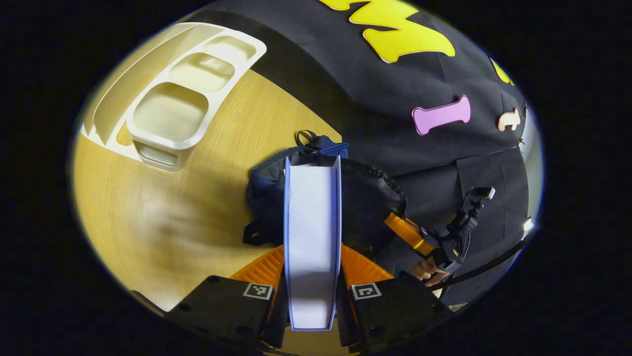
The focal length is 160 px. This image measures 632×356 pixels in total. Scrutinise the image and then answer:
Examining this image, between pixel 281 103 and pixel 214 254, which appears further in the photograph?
pixel 281 103

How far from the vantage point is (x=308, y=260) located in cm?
10.0

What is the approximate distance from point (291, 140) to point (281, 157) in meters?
0.126

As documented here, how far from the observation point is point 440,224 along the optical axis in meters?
0.725

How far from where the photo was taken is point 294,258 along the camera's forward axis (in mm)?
100

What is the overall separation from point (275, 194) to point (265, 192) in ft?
0.069

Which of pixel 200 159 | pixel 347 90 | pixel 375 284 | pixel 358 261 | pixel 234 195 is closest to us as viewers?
pixel 375 284

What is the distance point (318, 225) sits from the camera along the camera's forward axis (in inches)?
4.25

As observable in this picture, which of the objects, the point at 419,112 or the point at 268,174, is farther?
the point at 419,112

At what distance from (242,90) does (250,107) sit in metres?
0.061

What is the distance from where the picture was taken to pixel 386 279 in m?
0.073

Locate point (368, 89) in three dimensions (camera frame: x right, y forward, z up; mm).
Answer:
(162, 382, 315)

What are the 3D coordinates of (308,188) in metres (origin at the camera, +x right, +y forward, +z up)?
(-0.005, 0.114, -0.006)

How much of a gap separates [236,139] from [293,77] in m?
0.271

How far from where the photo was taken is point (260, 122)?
35.8 centimetres

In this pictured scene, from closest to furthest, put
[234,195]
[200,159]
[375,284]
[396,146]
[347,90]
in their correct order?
[375,284] → [200,159] → [234,195] → [347,90] → [396,146]

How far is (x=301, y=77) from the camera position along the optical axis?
1.189 ft

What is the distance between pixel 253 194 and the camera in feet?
1.019

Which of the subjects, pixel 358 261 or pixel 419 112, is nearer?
pixel 358 261

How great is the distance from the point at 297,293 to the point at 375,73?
1.739 feet

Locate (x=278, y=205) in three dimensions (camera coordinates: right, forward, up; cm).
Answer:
(-7.1, 29.5, -5.6)

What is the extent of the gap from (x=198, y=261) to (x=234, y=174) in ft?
0.772

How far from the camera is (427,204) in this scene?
64.3cm
